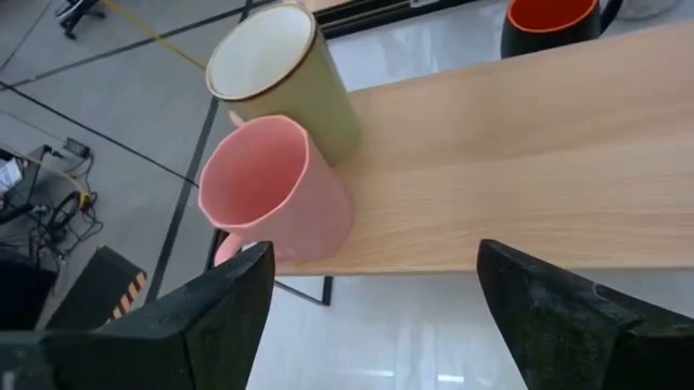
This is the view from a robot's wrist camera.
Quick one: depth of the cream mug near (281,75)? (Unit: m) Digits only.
0.239

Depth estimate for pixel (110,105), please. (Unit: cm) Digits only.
290.1

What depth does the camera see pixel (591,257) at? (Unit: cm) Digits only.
22.5

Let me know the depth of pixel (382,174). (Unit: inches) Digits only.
12.3

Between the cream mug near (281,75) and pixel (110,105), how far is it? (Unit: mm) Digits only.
3375

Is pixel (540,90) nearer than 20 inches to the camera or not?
yes

